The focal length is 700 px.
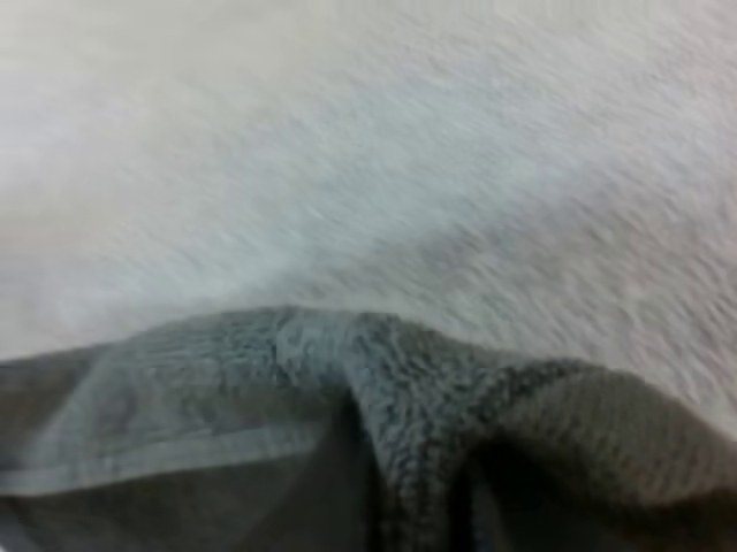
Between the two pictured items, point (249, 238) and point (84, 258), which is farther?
point (84, 258)

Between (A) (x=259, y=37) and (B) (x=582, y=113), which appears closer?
(B) (x=582, y=113)

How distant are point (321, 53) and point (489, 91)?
0.07m

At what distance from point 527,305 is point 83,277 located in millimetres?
224

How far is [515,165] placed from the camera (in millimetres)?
198

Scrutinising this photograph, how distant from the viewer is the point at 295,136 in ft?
0.82

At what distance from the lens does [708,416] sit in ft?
0.54

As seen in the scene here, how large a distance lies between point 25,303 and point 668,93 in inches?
12.49

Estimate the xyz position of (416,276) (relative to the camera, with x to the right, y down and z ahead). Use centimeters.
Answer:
(1.2, -0.3, 21.7)

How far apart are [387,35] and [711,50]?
9.9 cm

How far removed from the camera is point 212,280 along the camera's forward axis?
0.27 meters

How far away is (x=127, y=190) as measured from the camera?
12.22 inches

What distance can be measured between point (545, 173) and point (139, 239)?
18.5 centimetres

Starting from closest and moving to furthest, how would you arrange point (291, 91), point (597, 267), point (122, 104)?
point (597, 267) < point (291, 91) < point (122, 104)

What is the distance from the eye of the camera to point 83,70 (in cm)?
33.4

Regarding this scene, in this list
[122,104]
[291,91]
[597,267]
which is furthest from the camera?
[122,104]

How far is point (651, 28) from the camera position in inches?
6.95

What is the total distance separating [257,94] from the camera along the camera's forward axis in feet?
0.86

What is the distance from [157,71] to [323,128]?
101mm

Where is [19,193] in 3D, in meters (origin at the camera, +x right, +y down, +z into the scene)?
(-0.187, -0.049, 0.369)

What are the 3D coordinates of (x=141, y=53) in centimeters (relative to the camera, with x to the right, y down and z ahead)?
(-10.2, -10.1, 30.7)

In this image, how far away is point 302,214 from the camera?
0.25 meters

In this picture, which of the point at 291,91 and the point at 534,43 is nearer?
the point at 534,43
